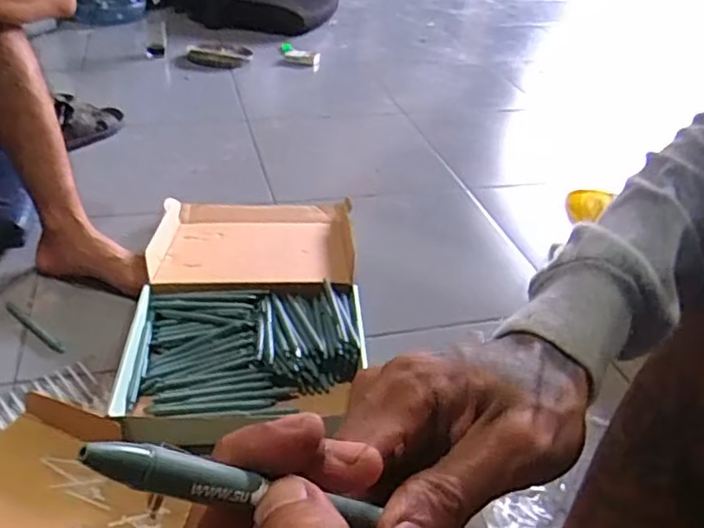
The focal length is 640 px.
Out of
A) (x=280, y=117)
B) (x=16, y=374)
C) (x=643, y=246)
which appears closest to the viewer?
(x=643, y=246)

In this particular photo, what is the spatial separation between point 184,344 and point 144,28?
126.9cm

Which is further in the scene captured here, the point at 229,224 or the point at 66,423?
the point at 229,224

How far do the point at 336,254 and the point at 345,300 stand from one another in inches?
5.41

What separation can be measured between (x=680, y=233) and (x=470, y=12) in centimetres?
229.1

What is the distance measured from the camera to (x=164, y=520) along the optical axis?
675mm

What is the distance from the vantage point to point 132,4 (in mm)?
2045

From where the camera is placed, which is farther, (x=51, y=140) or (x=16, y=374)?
(x=51, y=140)

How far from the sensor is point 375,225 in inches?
44.91

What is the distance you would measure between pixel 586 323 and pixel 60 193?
870 millimetres

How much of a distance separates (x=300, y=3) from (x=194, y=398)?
1.68 m

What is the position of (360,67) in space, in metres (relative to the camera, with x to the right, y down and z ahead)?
(0.025, -0.559, 1.834)

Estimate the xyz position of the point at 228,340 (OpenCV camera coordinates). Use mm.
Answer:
(-166, 102, 861)

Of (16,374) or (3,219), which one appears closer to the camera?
(16,374)

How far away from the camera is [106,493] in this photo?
0.69 m

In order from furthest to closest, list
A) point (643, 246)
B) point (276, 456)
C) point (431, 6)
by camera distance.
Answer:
point (431, 6) → point (643, 246) → point (276, 456)

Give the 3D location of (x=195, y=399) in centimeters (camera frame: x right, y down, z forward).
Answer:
(-19.3, 16.7, 79.4)

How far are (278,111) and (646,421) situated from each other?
52.44 inches

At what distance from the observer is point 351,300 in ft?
3.03

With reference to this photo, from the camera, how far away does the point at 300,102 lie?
1613 millimetres

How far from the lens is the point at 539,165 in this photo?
5.493 feet

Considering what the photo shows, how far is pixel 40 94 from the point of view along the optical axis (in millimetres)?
910

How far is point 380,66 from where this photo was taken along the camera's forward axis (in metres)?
1.84
